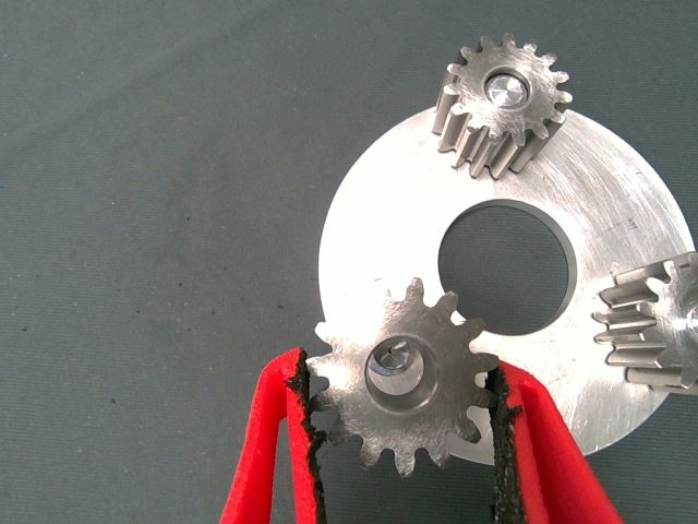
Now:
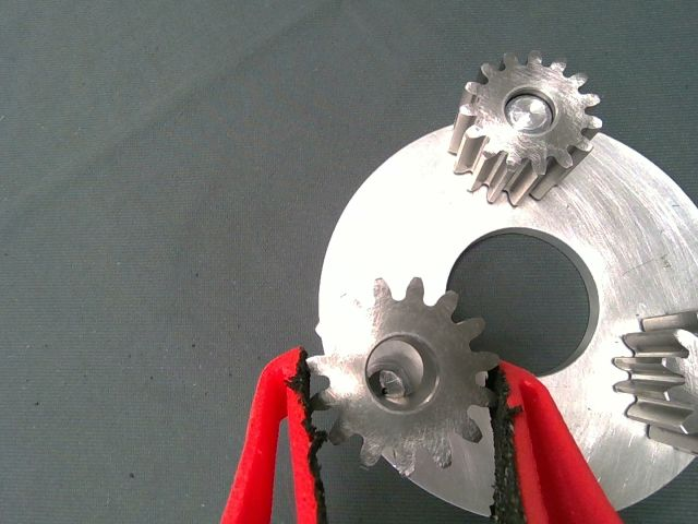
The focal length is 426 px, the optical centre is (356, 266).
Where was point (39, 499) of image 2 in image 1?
[28, 426]
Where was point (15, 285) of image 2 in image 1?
[15, 225]
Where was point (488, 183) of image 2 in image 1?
[470, 159]
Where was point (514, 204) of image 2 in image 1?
[495, 177]
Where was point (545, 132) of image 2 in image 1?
[522, 107]
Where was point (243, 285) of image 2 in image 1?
[236, 238]
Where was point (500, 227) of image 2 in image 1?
[483, 200]
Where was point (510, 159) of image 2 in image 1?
[493, 133]
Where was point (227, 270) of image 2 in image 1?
[221, 223]
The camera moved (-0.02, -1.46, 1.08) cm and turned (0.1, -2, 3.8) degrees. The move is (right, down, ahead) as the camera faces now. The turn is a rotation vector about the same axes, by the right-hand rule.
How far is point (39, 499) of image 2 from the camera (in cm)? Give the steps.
In image 1: (28, 426)
Lens distortion: small
With the camera's turn undone = (28, 426) rotated by (-0.1, 2, -3.8) degrees = (62, 443)
Parallax in y = 443 − 499 = -56 px
Pixels from centre = 443 − 266 = 177 px
Depth = (focal length × move down − pixels from centre × move ahead) / parallax = (426 × (-1.46) − 177 × 1.08) / (-56) = (-621.96 − 191.16) / (-56) = -813.12 / (-56) = 14.5 cm
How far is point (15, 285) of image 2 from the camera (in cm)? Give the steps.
In image 1: (15, 225)
Lens distortion: small
With the camera's turn undone = (15, 225) rotated by (-0.1, 2, -3.8) degrees = (37, 248)
Parallax in y = 248 − 285 = -37 px
Pixels from centre = 248 − 266 = -18 px
Depth = (focal length × move down − pixels from centre × move ahead) / parallax = (426 × (-1.46) − (-18) × 1.08) / (-37) = (-621.96 − (-19.44)) / (-37) = -602.52 / (-37) = 16.3 cm
